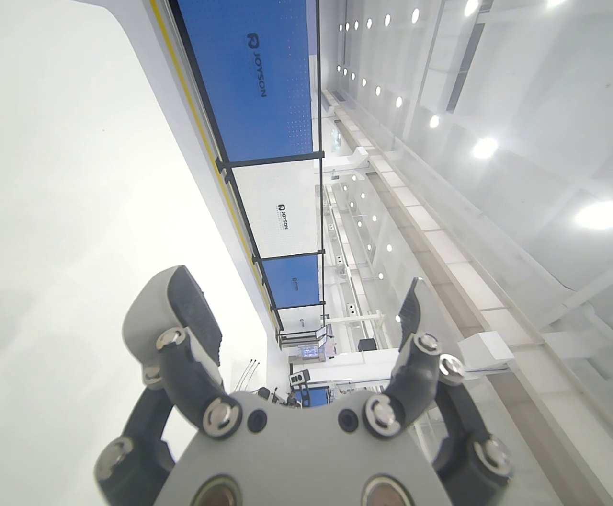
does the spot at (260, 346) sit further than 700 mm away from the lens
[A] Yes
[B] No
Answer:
[A]
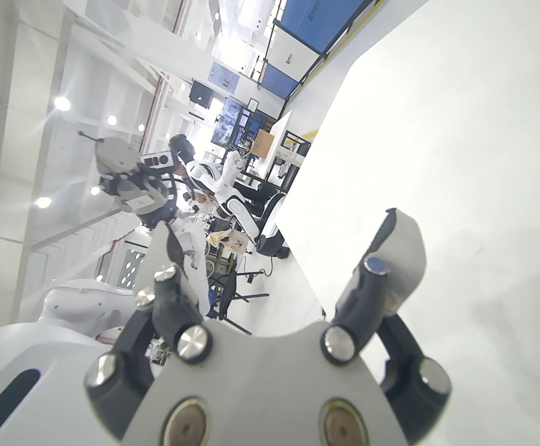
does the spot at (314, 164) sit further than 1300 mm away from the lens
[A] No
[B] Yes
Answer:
[A]
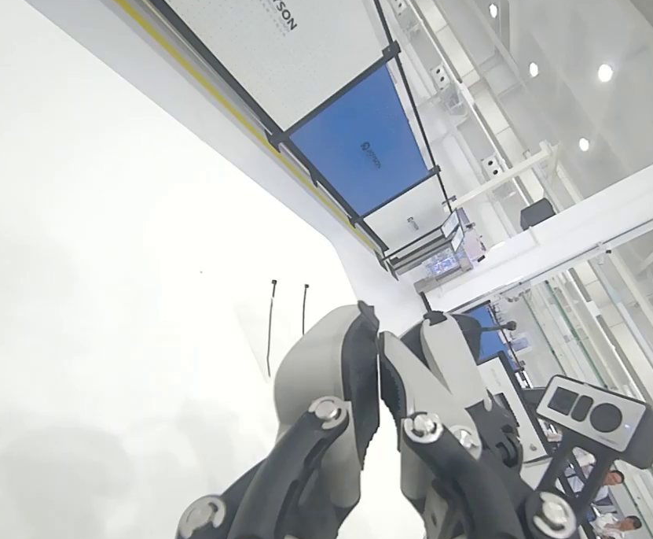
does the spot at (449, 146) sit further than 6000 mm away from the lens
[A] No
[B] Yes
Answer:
[A]
